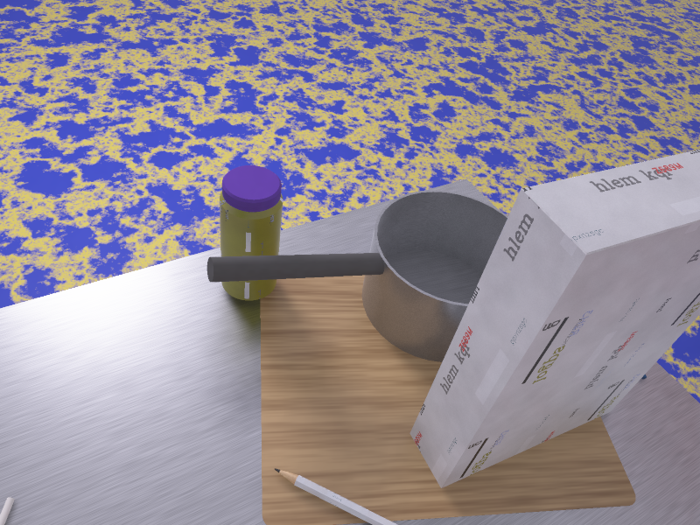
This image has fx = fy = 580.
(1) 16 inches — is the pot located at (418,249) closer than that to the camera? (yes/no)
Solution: No
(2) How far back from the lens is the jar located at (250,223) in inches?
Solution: 21.1
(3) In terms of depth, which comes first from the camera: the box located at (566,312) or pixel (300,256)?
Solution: box located at (566,312)
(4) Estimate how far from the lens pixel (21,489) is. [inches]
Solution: 18.1
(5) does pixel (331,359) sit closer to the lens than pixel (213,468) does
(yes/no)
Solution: No
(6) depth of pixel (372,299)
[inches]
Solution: 24.0
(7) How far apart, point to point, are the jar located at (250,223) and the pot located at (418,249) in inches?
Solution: 9.8
